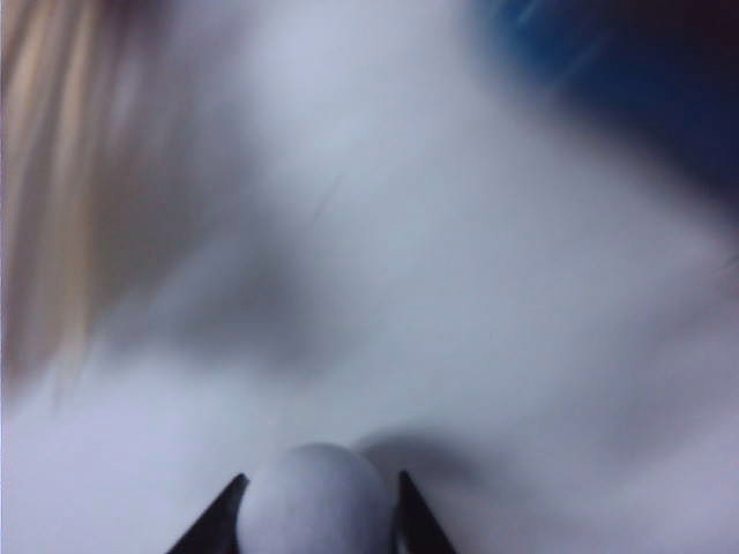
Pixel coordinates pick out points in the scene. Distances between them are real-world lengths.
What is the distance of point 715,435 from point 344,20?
0.369ft

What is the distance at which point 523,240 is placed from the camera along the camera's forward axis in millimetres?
105

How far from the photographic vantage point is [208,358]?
108mm

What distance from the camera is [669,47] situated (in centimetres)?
10.0

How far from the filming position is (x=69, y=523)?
0.113 m

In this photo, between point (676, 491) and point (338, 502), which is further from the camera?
point (676, 491)

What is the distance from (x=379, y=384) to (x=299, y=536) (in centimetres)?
3.5

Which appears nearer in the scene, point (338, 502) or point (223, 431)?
point (338, 502)

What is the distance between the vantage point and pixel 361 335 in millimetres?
108

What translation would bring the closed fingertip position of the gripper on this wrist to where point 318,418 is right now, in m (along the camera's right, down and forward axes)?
(-0.003, -0.007, 0.014)

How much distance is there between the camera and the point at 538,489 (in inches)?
4.39

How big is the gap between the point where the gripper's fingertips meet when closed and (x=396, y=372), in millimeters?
25

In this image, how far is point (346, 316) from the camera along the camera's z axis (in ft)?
0.351

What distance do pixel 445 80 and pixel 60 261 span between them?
0.276 feet

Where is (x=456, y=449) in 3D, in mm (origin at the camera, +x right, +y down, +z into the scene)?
(17, 37, 110)

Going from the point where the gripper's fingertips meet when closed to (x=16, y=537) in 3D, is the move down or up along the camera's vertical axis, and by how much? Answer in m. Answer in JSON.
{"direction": "down", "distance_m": 0.020}

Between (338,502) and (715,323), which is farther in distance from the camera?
(715,323)

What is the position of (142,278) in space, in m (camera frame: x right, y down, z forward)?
(-0.047, 0.001, 0.106)

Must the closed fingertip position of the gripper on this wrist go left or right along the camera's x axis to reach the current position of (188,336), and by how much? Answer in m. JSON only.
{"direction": "left", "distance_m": 0.029}

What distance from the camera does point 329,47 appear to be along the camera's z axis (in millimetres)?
100

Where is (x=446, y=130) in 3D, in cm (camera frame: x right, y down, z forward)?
(1.4, -2.8, 10.2)

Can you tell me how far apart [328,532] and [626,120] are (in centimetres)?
9.1

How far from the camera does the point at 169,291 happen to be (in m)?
0.107

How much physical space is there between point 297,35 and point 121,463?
3.70 inches

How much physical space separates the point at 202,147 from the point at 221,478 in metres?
0.068
